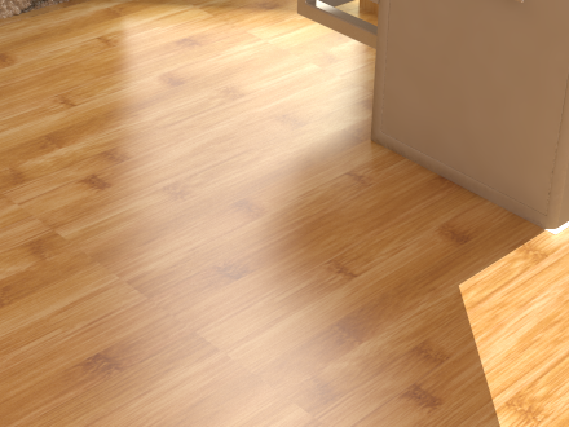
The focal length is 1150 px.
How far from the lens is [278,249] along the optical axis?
2063 millimetres

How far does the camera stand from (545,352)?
5.98ft

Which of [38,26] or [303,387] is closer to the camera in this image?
[303,387]

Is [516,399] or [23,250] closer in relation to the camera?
[516,399]

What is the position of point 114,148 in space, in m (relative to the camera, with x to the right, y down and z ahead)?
(-0.34, -0.13, 2.36)

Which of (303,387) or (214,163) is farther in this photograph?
(214,163)

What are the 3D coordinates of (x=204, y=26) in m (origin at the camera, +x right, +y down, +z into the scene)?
(-0.19, -0.46, 2.87)

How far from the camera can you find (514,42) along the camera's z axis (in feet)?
6.61

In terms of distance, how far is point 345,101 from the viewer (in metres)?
2.55

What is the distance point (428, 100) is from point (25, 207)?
2.57ft

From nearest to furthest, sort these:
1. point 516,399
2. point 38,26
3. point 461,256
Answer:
point 516,399 → point 461,256 → point 38,26

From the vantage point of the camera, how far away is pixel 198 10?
9.69 ft

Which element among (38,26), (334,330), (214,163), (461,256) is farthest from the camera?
(38,26)

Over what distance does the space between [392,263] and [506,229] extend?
9.9 inches

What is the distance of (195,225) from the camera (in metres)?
2.12

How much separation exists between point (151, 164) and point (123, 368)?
0.61 metres

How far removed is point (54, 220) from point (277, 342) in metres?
0.53

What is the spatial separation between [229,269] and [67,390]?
380mm

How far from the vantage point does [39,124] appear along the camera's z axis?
2433 millimetres

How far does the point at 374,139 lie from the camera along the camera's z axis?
240 centimetres

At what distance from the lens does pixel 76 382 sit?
5.80 feet

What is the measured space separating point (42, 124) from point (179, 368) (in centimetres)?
84

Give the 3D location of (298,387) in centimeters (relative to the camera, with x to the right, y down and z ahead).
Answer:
(2, 26, 175)
